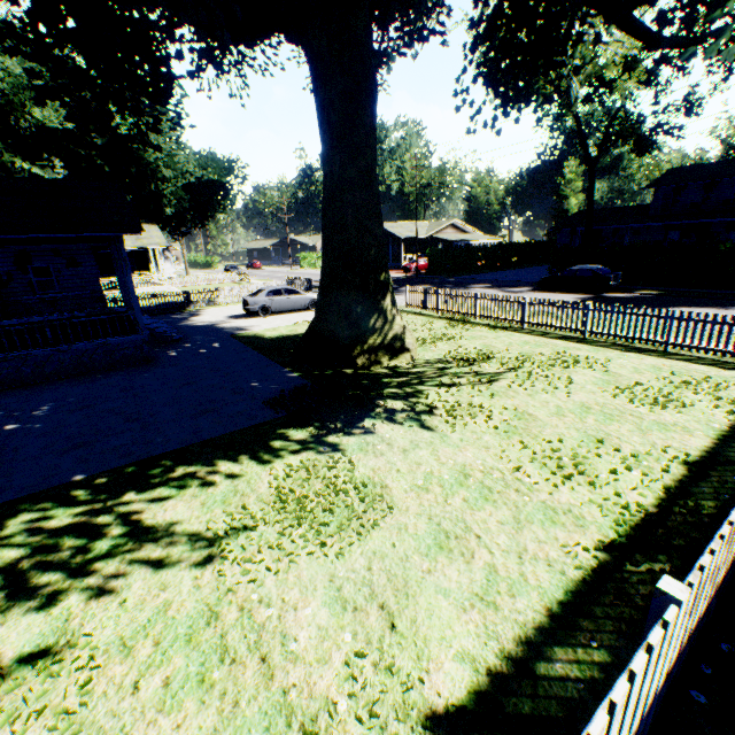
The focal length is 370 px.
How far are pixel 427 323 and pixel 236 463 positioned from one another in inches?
497

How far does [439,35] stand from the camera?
46.6 feet

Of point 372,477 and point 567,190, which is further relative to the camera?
point 567,190

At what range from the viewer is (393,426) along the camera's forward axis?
779 centimetres

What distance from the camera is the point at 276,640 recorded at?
3646 millimetres

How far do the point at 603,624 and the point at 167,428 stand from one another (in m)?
8.29

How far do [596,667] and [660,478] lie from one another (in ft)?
11.9

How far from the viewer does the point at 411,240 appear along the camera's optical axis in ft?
184

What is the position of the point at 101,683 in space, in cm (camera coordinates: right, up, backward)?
(-242, -288, -335)

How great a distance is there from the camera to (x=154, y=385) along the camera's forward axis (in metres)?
11.0

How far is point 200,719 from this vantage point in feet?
10.0

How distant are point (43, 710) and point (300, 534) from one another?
267 cm

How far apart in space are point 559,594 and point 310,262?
225 ft

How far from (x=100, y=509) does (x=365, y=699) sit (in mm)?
4889

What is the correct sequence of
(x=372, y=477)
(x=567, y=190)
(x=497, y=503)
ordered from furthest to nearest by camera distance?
(x=567, y=190), (x=372, y=477), (x=497, y=503)

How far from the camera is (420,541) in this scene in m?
4.76

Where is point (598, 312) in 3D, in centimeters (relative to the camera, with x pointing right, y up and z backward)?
(829, 195, -1316)

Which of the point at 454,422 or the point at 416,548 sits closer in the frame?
the point at 416,548

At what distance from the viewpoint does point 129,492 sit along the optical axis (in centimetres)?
607

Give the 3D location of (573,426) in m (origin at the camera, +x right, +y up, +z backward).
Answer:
(4.15, -1.19, -7.41)

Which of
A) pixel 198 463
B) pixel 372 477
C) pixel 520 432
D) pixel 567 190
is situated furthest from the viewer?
pixel 567 190

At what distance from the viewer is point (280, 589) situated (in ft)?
13.7

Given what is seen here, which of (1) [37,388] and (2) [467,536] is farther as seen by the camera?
(1) [37,388]
